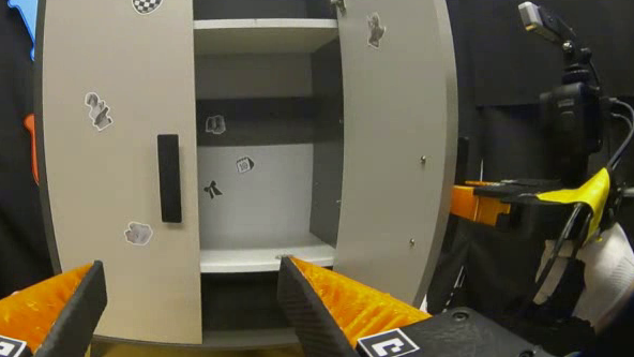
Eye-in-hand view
**Please tell me whether pixel (236,308) or pixel (332,305) is farther from the camera.**
Pixel (236,308).

**does pixel (111,238) exceed 10 in in distance from the camera
(yes/no)**
Yes.

**How distant is pixel (413,2) from pixel (441,329)? Use inches.**
12.1 in.

**Taking pixel (441,329) as the closer one, how much farther is pixel (21,255)? Use inches.**
28.4 in.

**Depth of pixel (413,2) from the viewer? Use inches.**
11.2 in.

**Estimate depth: pixel (84,88). Use inches.**
15.9 in.

